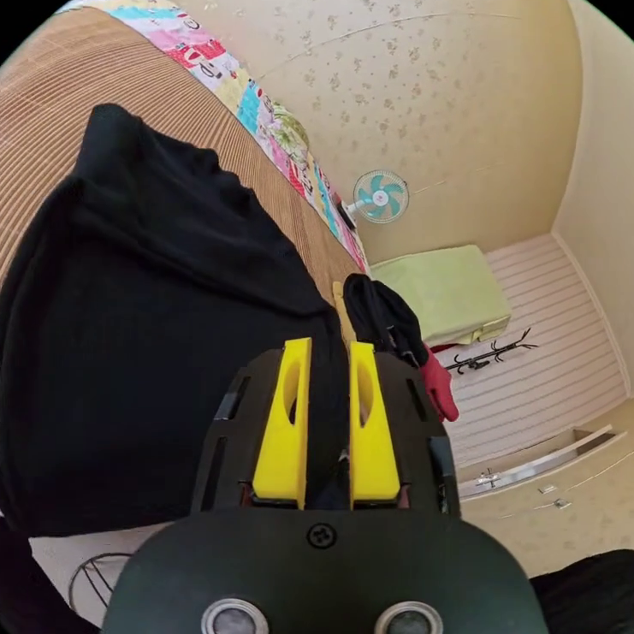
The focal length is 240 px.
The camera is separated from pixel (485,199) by 2.2 m.
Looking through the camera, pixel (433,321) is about 2.5 m away.
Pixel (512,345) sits 2.3 m from the camera.
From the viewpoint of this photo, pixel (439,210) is 2.3 m away.
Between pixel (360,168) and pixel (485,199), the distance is 1.5 m.
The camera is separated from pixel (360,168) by 1.9 m.
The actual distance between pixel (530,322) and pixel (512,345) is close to 0.5 m.
